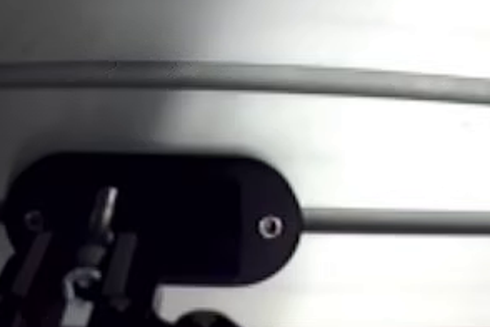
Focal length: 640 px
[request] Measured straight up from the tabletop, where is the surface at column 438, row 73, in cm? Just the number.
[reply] 0
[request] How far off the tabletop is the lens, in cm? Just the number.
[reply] 22
